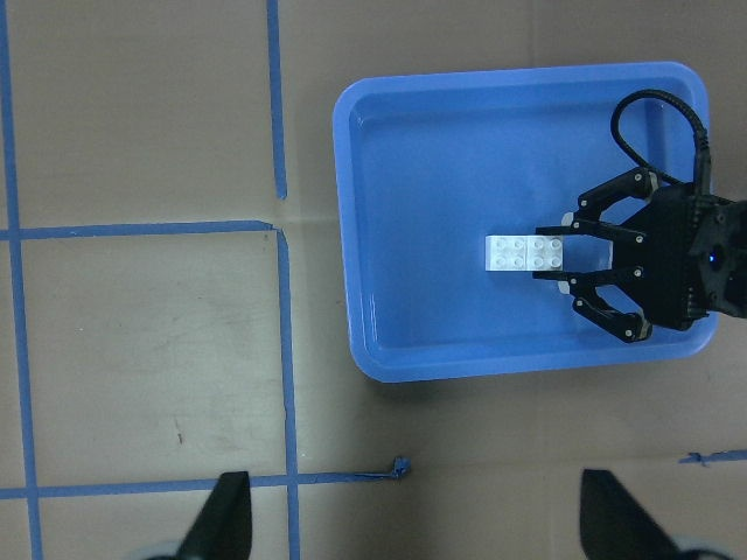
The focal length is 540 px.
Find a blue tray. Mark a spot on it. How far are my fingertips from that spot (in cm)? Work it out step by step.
Where the fingertips would meet: pixel (418, 476), depth ≈ 16.0 cm
Blue tray: pixel (452, 160), depth ≈ 50.2 cm
Ahead = object depth - fingertip depth = 50.2 - 16.0 = 34.2 cm
Right of the fingertips ≈ 5.8 cm
Down from the fingertips ≈ -17.1 cm
Distance = √(ahead² + right² + down²) = √(34.2² + 5.8² + (-17.1)²) = 38.7 cm
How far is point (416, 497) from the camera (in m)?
0.516
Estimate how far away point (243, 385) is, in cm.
50.4
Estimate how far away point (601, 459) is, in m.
0.521
